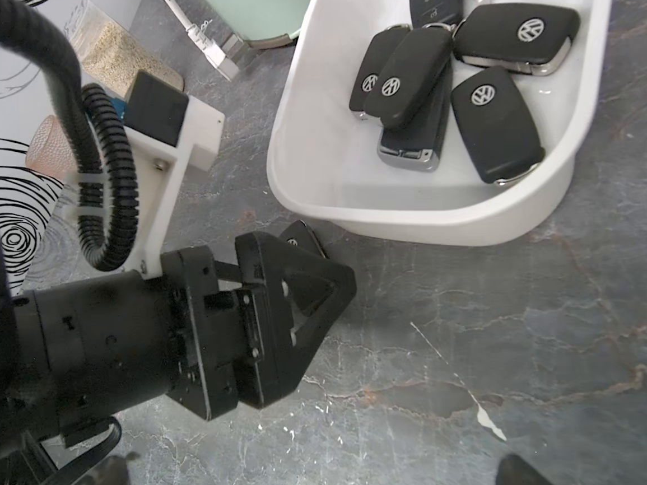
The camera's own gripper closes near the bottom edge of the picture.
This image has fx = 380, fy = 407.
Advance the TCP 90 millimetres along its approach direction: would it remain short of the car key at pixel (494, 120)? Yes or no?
yes
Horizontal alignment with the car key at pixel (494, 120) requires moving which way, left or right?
right
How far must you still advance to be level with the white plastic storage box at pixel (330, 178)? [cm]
19.3 centimetres
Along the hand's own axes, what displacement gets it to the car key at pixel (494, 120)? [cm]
right: 9.6 centimetres / up: 5.5 centimetres / forward: 14.9 centimetres
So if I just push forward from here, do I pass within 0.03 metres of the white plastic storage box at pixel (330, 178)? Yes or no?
yes
